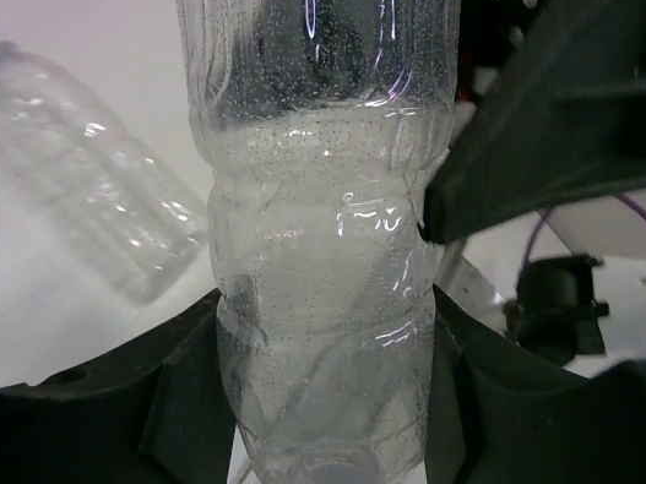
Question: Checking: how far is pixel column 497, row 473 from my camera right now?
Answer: Looking through the camera, pixel column 497, row 473 is about 2.5 inches away.

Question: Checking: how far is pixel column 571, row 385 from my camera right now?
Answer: Looking through the camera, pixel column 571, row 385 is about 2.5 inches away.

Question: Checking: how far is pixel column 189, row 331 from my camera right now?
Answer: Looking through the camera, pixel column 189, row 331 is about 4.0 inches away.

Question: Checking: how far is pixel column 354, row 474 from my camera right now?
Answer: Looking through the camera, pixel column 354, row 474 is about 4.6 inches away.

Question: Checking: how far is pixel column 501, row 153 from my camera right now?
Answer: Looking through the camera, pixel column 501, row 153 is about 3.4 inches away.

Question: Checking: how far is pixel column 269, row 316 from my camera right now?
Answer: Looking through the camera, pixel column 269, row 316 is about 3.9 inches away.

